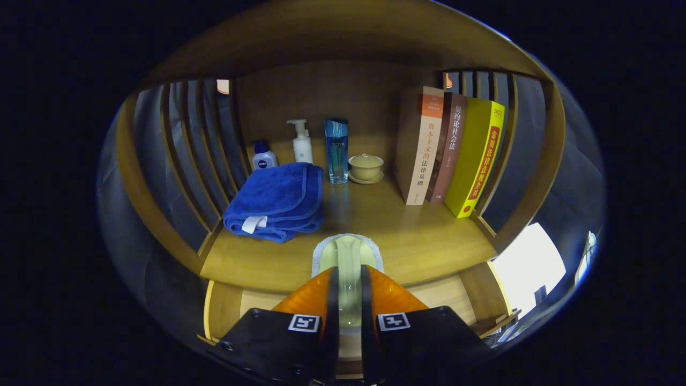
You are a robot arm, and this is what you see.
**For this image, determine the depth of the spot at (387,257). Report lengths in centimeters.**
Around 25.6 cm.

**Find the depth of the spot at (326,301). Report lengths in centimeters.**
Around 8.9 cm.

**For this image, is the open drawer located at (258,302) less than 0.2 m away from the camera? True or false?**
False.

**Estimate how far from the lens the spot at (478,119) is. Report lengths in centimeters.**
Around 20.7 cm.

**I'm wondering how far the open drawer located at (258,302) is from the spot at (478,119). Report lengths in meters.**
Around 0.594 m.

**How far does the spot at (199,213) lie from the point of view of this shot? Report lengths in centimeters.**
Around 23.1 cm.

